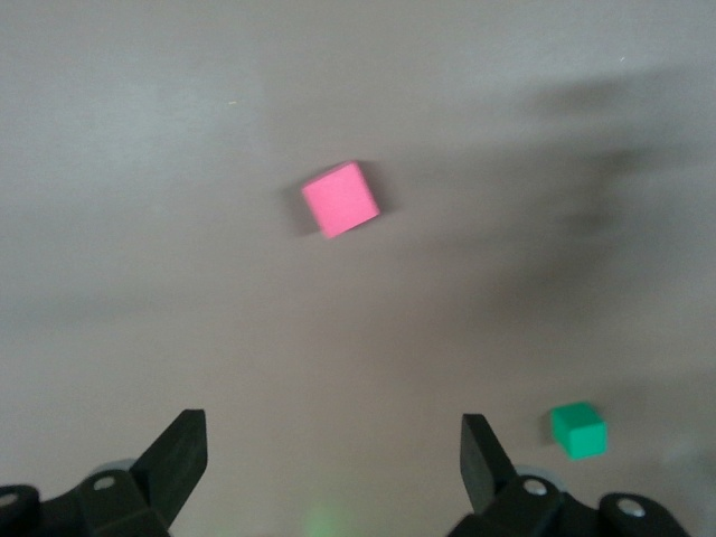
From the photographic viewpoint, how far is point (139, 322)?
53.2 centimetres

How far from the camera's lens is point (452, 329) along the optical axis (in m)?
0.56

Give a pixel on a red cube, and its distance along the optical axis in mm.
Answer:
(340, 199), 446 mm

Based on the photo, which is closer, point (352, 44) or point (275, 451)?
point (352, 44)

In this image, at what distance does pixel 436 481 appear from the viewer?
0.64 m

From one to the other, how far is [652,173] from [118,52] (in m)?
0.62

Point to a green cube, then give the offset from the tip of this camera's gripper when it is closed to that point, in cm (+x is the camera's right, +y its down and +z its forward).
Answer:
[578, 429], offset (29.9, 14.5, 40.8)

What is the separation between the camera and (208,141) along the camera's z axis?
475 mm

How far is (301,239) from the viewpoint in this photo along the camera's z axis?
515mm

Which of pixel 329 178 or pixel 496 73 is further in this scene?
pixel 496 73

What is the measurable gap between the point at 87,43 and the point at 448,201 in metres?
0.42

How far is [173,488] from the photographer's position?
0.415ft

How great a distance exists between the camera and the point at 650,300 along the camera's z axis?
0.57m

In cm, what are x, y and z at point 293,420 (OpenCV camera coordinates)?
(-9.2, 20.0, 58.9)

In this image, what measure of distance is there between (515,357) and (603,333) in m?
0.12

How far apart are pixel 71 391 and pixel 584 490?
749 millimetres

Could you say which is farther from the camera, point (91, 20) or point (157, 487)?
point (91, 20)

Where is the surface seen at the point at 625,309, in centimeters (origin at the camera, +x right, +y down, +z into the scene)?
(35.2, 4.8, 57.3)

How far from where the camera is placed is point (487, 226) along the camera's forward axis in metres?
0.53
